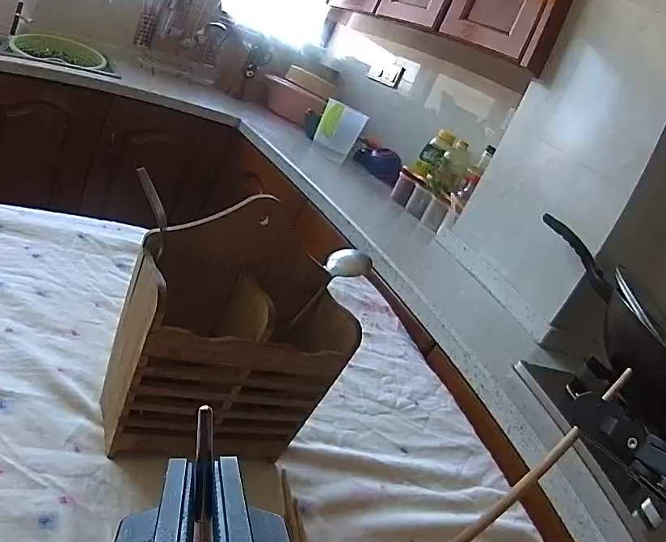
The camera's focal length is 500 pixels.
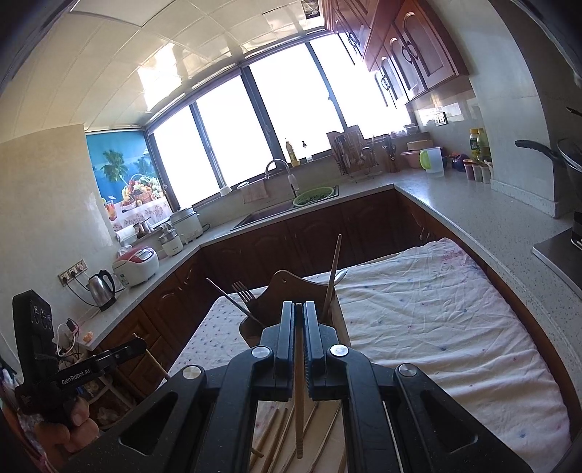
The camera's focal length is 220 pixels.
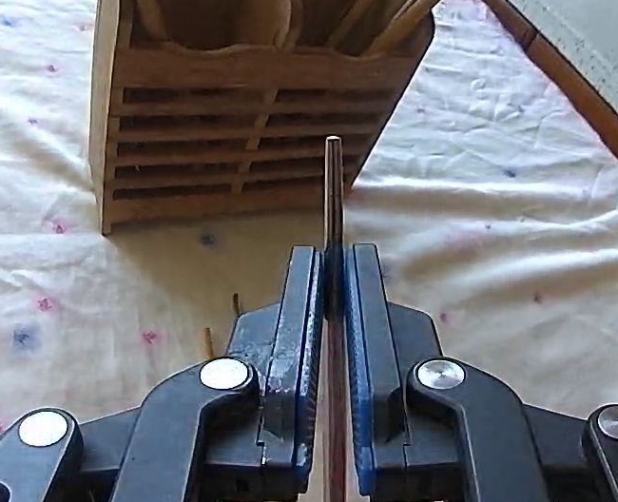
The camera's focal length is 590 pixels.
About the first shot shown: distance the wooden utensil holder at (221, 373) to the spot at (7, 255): 28.9 centimeters
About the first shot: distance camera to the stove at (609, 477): 56.0 centimeters
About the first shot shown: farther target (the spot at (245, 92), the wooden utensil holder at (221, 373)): the spot at (245, 92)
